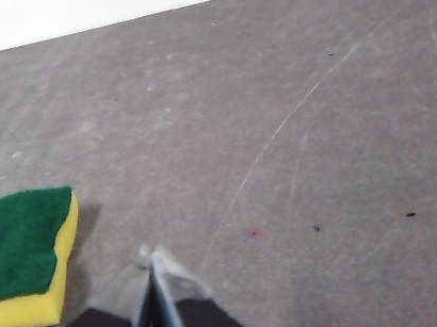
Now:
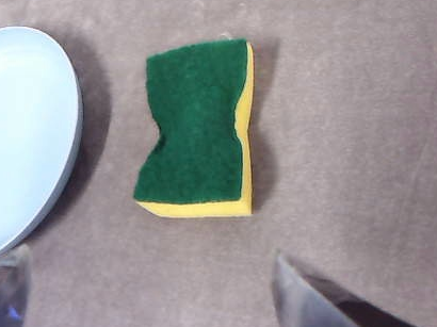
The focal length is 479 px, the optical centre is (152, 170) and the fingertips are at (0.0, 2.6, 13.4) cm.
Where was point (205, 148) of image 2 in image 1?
[22, 254]
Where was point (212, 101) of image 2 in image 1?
[36, 225]
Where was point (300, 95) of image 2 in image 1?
[112, 236]
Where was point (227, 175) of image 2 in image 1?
[38, 272]
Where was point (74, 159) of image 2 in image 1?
out of view
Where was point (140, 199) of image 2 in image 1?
out of view
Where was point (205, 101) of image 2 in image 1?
[29, 225]
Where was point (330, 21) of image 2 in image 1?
[139, 192]
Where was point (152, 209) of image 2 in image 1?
out of view
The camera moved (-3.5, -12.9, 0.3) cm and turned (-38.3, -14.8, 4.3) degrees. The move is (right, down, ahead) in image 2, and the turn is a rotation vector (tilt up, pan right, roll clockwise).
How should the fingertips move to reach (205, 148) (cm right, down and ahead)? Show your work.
In image 1: (22, 254)
Lens distortion: small
Corrected for the turn = (22, 254) rotated by (38.3, 14.8, -4.3) degrees = (140, -81)
Disparity in y = -81 - 148 = -229 px
Pixels from centre = -81 - 170 = -251 px
Depth = (focal length * move down - pixels from centre * move ahead) / disparity = (479 * (-12.9) - (-251) * 0.3) / (-229) = (-6179.1 - (-75.3)) / (-229) = -6103.8 / (-229) = 26.7 cm
Right of the camera = (x - centre x) * depth / focal length = (205 - 152) * 26.7 / 479 = 3.0 cm
Down from the camera = (y - centre y) * depth / focal length = (148 - 170) * 26.7 / 479 = -1.2 cm
From the fingertips = (right, down, depth) - fingertips = (3.0, -1.2, 26.7) - (0.0, 2.6, 13.4) = (3.0, -3.8, 13.3) cm
Between the fingers? no
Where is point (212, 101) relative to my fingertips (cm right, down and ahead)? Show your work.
In image 1: (36, 225)
Lens distortion: small
Corrected for the turn = (36, 225) rotated by (38.3, 14.8, -4.3) degrees = (150, -119)
Disparity in y = -119 - 101 = -220 px
Pixels from centre = -119 - 170 = -289 px
Depth = (focal length * move down - pixels from centre * move ahead) / disparity = (479 * (-12.9) - (-289) * 0.3) / (-220) = (-6179.1 - (-86.7)) / (-220) = -6092.4 / (-220) = 27.7 cm
Right of the camera = (x - centre x) * depth / focal length = (212 - 152) * 27.7 / 479 = 3.5 cm
Down from the camera = (y - centre y) * depth / focal length = (101 - 170) * 27.7 / 479 = -4.0 cm
From the fingertips = (right, down, depth) - fingertips = (3.5, -4.0, 27.7) - (0.0, 2.6, 13.4) = (3.5, -6.6, 14.3) cm
Between the fingers? no
